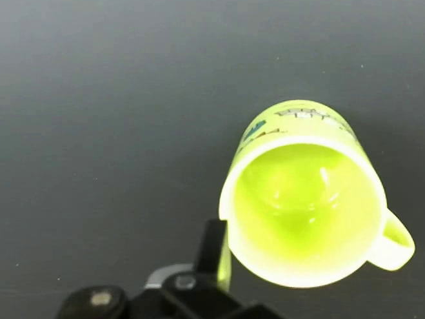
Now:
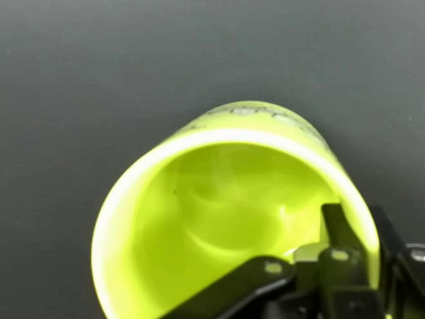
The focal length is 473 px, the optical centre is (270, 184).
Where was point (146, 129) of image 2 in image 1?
[203, 208]
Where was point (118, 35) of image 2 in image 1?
[169, 153]
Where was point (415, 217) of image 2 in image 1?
[408, 219]
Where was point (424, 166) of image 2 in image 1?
[404, 184]
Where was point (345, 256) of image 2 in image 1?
on the gripper
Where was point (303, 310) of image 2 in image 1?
on the gripper
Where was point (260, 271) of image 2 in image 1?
on the gripper
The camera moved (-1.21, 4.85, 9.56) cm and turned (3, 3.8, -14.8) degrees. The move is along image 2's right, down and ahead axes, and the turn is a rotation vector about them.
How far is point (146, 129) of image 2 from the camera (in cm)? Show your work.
Match in image 1: (203, 208)
Lens distortion: small
Corrected for the turn = (203, 208) rotated by (-3, -3.8, 14.8) degrees = (164, 211)
Shift in y = 211 − 129 = 82 px
Pixels from centre = 211 − 184 = 27 px
Depth = (focal length × move down − pixels from centre × move ahead) ÷ shift = (473 × 4.85 − 27 × 9.56) ÷ 82 = (2294.05 − 258.12) ÷ 82 = 2035.93 ÷ 82 = 24.8 cm
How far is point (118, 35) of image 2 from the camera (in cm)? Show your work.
Match in image 1: (169, 153)
Lens distortion: small
Corrected for the turn = (169, 153) rotated by (-3, -3.8, 14.8) degrees = (145, 148)
Shift in y = 148 − 35 = 113 px
Pixels from centre = 148 − 184 = -36 px
Depth = (focal length × move down − pixels from centre × move ahead) ÷ shift = (473 × 4.85 − (-36) × 9.56) ÷ 113 = (2294.05 − (-344.16)) ÷ 113 = 2638.21 ÷ 113 = 23.3 cm
